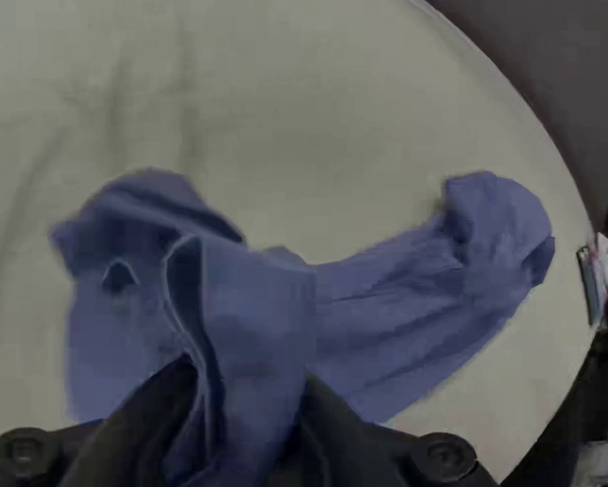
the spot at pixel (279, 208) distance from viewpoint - 22.9 centimetres.
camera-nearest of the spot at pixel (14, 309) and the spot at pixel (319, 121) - The spot at pixel (14, 309).
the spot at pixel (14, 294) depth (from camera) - 13.4 centimetres.
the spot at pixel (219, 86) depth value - 26.2 centimetres.
